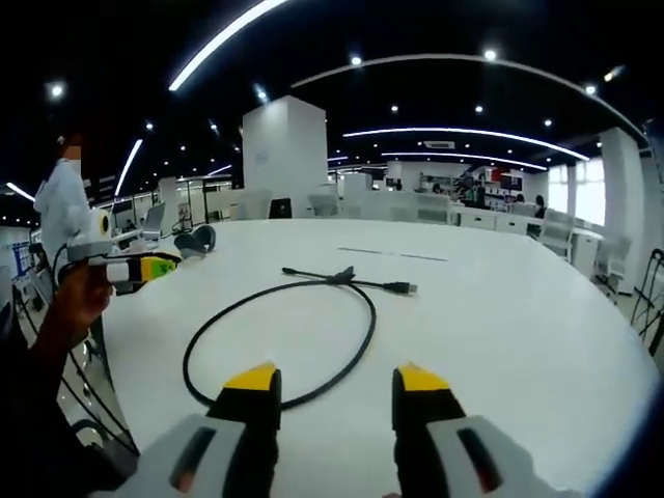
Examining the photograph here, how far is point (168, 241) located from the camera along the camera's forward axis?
1018 mm

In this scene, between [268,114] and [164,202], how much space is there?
2619mm

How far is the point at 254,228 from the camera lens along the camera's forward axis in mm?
1111

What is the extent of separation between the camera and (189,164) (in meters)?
4.821

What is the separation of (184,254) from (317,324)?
1.773ft

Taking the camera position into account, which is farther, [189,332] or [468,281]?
[468,281]

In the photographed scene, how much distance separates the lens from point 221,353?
0.665ft

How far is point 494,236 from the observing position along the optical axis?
74.0 centimetres

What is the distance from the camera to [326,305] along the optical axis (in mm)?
304

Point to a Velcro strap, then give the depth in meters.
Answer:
(342,276), 0.395 meters

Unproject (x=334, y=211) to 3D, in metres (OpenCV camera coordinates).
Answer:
(0.003, -0.673, 2.731)

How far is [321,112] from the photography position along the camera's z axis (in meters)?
3.115

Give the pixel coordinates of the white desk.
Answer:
(540, 311)

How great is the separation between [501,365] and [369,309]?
18.4cm

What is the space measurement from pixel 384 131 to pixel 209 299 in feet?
17.833

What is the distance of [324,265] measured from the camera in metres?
0.474

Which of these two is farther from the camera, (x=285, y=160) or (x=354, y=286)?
(x=285, y=160)

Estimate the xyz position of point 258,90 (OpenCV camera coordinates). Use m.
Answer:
(-1.073, -2.465, 2.240)

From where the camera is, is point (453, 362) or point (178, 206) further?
point (178, 206)

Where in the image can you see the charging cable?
(370, 333)
